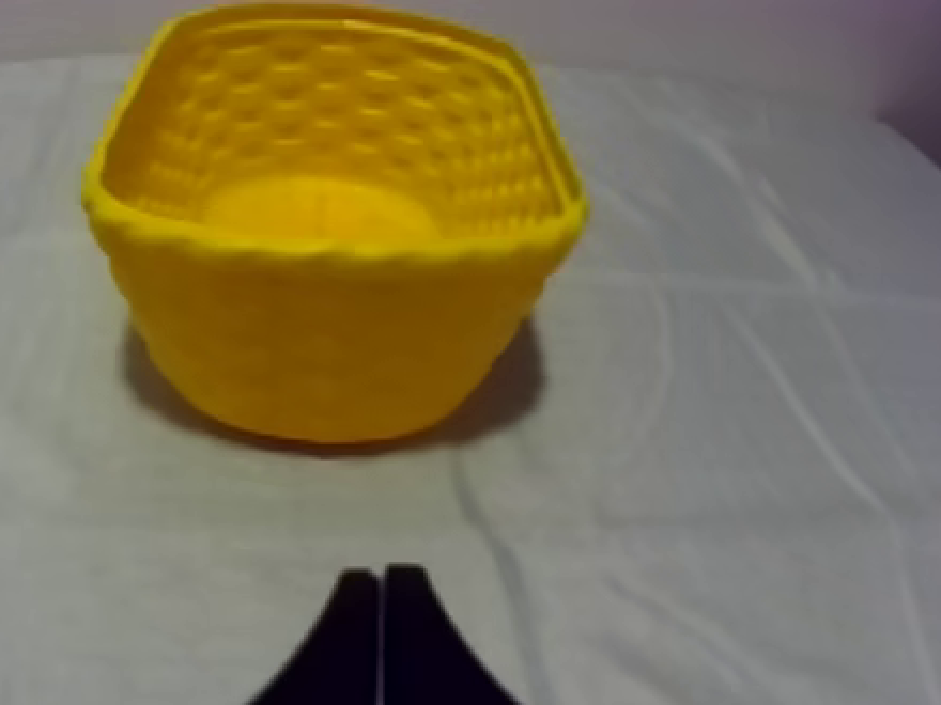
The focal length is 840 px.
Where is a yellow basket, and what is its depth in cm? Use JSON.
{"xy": [336, 208], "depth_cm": 45.1}
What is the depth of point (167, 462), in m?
0.322
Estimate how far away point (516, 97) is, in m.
0.384
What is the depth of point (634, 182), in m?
0.530
